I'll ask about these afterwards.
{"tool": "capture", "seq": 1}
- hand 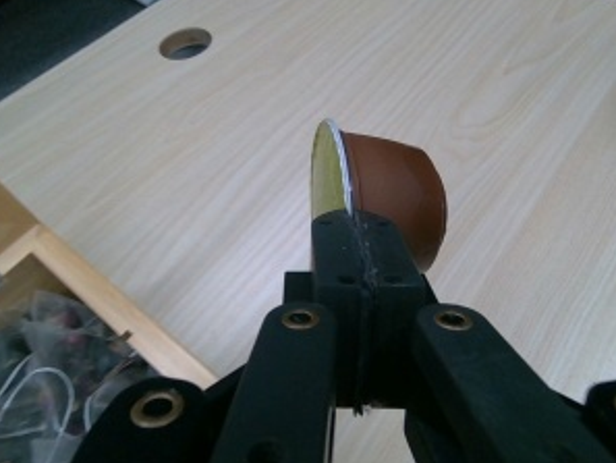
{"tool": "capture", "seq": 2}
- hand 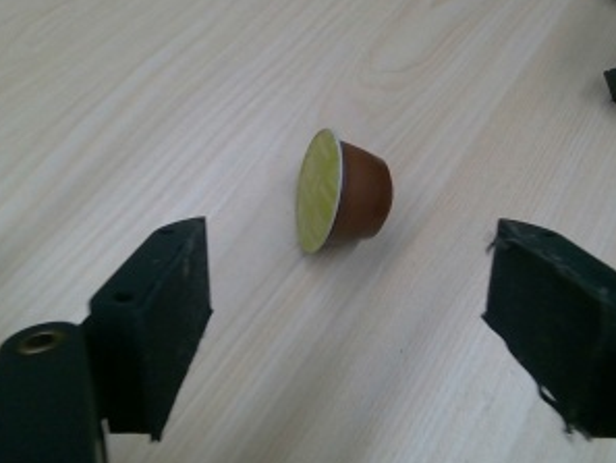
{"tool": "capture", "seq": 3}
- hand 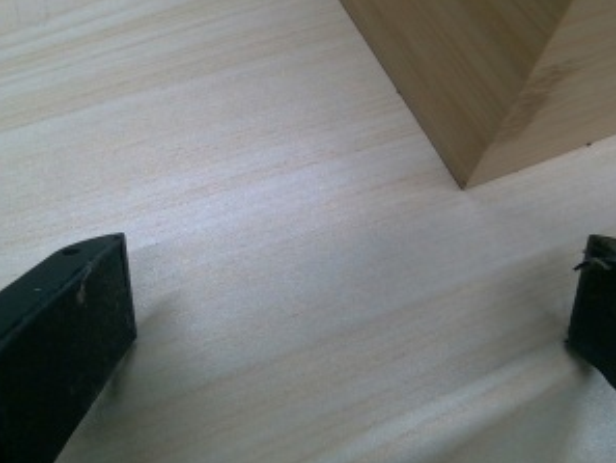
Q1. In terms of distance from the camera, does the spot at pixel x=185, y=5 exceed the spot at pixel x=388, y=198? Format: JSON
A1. {"estimate": true}

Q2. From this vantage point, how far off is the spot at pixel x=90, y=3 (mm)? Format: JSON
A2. {"estimate_mm": 142}

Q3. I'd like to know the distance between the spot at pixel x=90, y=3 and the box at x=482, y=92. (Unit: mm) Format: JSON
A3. {"estimate_mm": 125}

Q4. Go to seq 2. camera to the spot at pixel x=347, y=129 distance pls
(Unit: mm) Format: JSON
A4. {"estimate_mm": 238}

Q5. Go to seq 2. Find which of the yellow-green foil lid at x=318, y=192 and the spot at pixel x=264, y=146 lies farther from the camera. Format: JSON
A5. {"estimate": "spot at pixel x=264, y=146"}

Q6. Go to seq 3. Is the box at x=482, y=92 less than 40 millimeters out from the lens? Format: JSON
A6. {"estimate": false}

